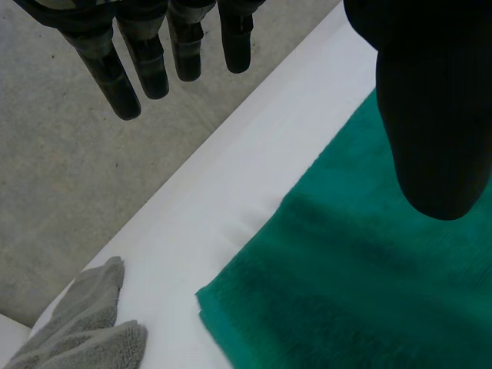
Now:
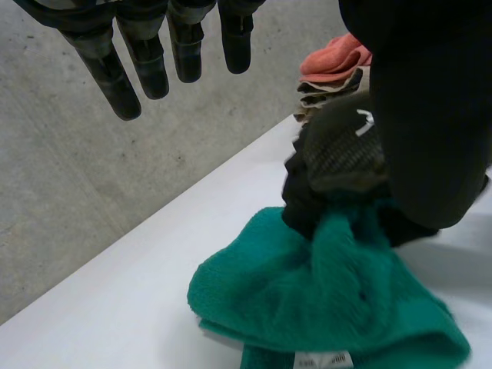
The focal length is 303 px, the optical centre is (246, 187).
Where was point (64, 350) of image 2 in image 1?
[199, 207]
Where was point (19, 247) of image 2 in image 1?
[132, 148]
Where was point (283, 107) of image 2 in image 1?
out of view
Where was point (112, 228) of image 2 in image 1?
[204, 124]
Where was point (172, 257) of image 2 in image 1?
[275, 123]
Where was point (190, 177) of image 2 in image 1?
[267, 65]
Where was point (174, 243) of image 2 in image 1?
[271, 114]
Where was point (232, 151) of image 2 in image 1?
[306, 30]
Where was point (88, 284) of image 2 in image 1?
[197, 168]
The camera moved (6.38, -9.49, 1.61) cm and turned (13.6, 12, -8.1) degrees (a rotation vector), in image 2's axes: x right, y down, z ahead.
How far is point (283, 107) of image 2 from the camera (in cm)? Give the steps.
Match in image 1: out of view, so can't triangulate
Estimated depth: about 95.7 cm
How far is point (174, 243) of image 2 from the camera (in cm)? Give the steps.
Match in image 1: (271, 114)
Lens distortion: small
Without the rotation = (271, 114) rotated by (-13.6, -12, 8.1) degrees = (212, 187)
Parallax in y = 187 - 243 = -56 px
Pixels from centre = 187 - 187 = 0 px
Depth = (focal length * move down - pixels from centre * move ahead) / parallax = (303 * (-9.49) - 0 * 1.61) / (-56) = (-2875.47 - 0) / (-56) = -2875.47 / (-56) = 51.3 cm
